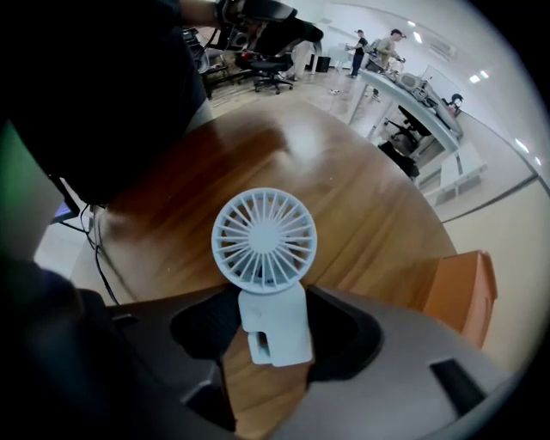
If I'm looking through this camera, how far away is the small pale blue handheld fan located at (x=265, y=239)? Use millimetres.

89 mm

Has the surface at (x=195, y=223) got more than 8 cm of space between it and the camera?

yes

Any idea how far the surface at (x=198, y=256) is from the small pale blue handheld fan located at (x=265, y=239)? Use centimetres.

8.1 cm

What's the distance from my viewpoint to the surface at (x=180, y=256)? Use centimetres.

11.7 cm

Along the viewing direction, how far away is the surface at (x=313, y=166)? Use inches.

6.1 in

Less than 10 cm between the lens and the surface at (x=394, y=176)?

no

